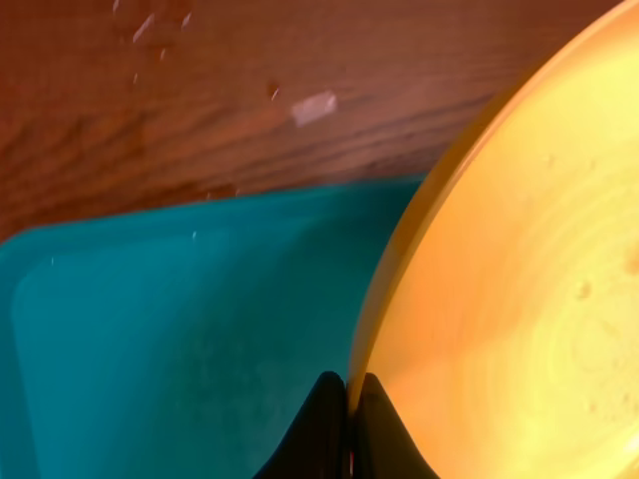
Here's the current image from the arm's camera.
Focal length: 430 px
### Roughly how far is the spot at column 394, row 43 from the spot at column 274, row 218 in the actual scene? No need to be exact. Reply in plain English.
Looks like 13 cm.

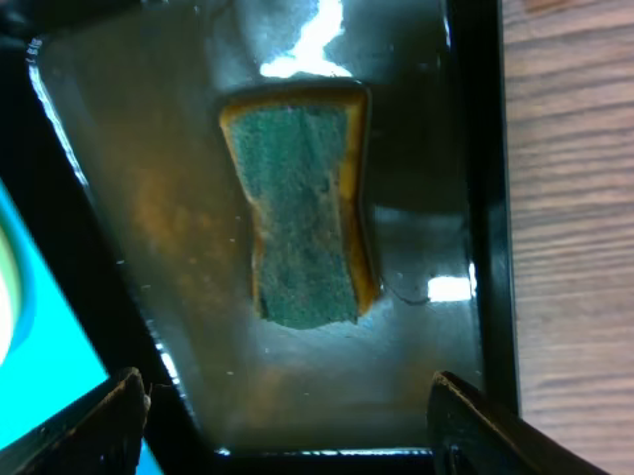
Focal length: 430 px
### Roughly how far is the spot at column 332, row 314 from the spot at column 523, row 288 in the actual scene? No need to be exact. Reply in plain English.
Looks like 9 cm.

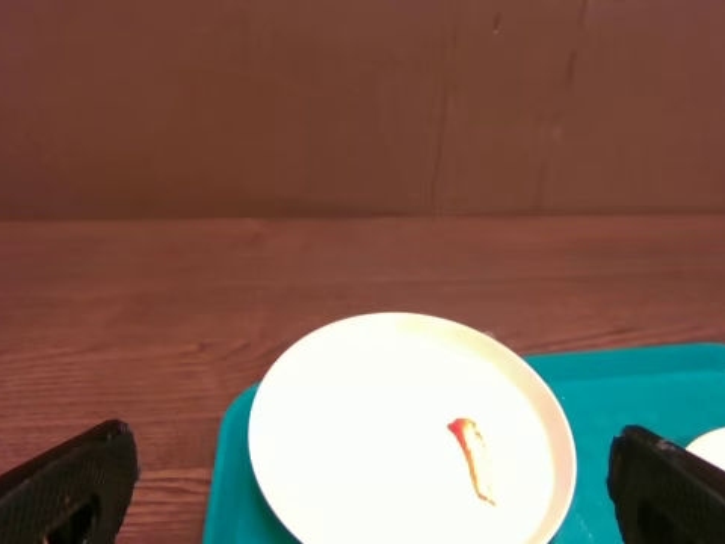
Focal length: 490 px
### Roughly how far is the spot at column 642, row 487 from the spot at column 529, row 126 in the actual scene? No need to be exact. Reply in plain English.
Looks like 55 cm.

